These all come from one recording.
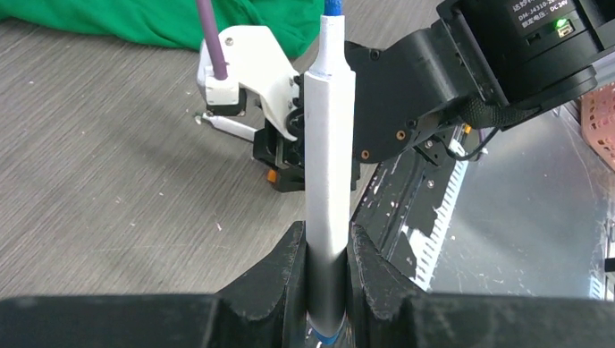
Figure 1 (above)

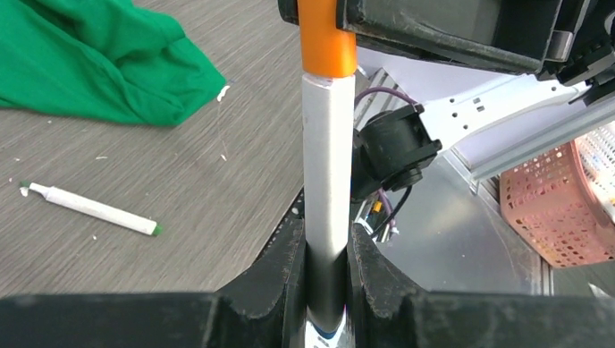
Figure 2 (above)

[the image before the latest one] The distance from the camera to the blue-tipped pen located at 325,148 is 9.6 cm.
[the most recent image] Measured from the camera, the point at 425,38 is 8.7 cm away.
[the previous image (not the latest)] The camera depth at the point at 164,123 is 36.0 cm.
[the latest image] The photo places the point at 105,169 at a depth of 36.1 cm.
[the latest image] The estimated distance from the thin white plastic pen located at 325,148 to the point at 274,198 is 37.3 cm.
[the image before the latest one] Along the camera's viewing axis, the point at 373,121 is 18.3 cm out.
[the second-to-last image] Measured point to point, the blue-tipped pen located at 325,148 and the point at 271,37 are 18.9 cm apart.
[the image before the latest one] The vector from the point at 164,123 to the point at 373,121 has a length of 24.1 cm.
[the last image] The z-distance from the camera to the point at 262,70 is 54.5 cm.
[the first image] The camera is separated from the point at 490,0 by 20.2 cm.
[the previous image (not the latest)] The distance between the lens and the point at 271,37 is 26.2 cm.
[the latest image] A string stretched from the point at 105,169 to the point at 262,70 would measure 26.1 cm.
